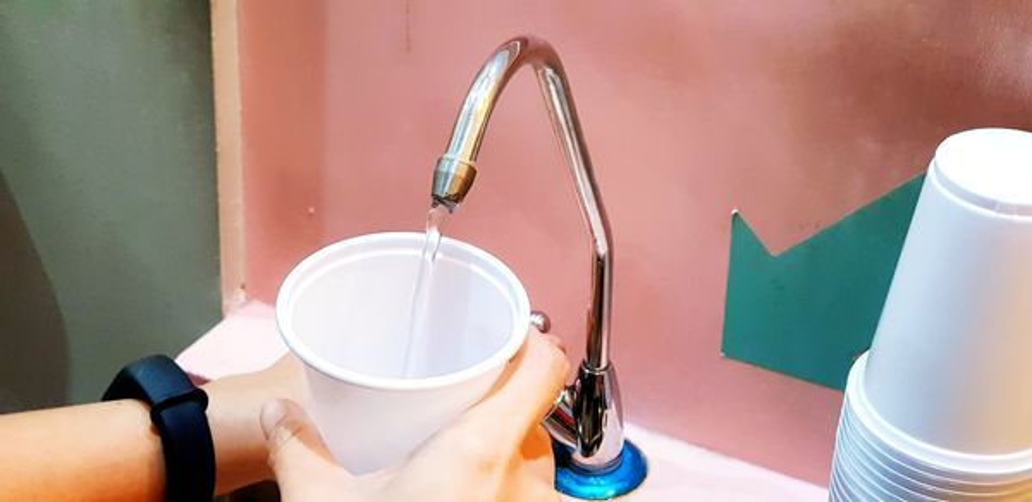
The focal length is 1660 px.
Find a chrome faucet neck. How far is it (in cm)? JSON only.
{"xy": [573, 153], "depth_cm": 85.0}
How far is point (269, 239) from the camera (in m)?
1.079
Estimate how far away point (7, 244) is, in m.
1.007
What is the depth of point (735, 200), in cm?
90.7
